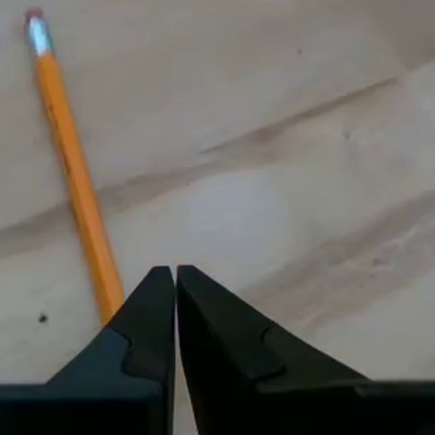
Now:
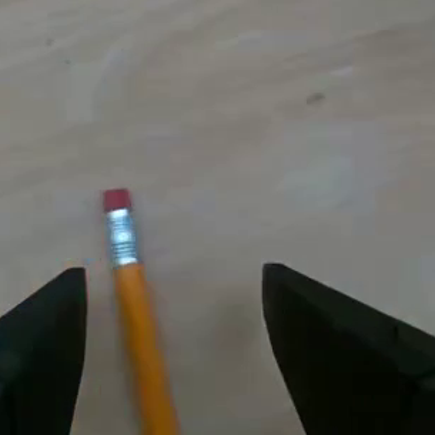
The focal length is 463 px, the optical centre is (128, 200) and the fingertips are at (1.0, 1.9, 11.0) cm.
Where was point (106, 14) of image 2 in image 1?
out of view
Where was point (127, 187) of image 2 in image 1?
[42, 8]
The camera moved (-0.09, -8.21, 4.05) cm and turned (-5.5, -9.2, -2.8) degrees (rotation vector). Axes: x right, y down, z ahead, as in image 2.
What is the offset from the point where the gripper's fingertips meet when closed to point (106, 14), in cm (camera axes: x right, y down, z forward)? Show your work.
Same point in image 1: out of view, so can't triangulate
Estimated depth ~ 13.9 cm
Right of the camera = (x - centre x) * depth / focal length = (106 - 128) * 13.9 / 463 = -0.7 cm
Down from the camera = (y - centre y) * depth / focal length = (14 - 200) * 13.9 / 463 = -5.6 cm
Offset = (right, down, depth) - fingertips = (-0.7, -5.6, 13.9) - (1.0, 1.9, 11.0) = (-1.7, -7.5, 2.9) cm
Is that point where the fingertips would close? no
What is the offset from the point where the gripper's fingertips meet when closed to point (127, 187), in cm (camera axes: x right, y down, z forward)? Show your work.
Same point in image 1: (42, 8)
Lens distortion: small
Corrected for the turn = (42, 8) rotated by (5.5, 9.2, 2.8) degrees = (126, -45)
Shift in y = -45 - 187 = -232 px
Pixels from centre = -45 - 200 = -245 px
Depth = (focal length * move down - pixels from centre * move ahead) / shift = (463 * (-8.21) - (-245) * 4.05) / (-232) = (-3801.23 - (-992.25)) / (-232) = -2808.98 / (-232) = 12.1 cm
Right of the camera = (x - centre x) * depth / focal length = (127 - 128) * 12.1 / 463 = 0.0 cm
Down from the camera = (y - centre y) * depth / focal length = (187 - 200) * 12.1 / 463 = -0.3 cm
Offset = (right, down, depth) - fingertips = (0.0, -0.3, 12.1) - (1.0, 1.9, 11.0) = (-1.0, -2.2, 1.1) cm
Is that point where the fingertips would close? no
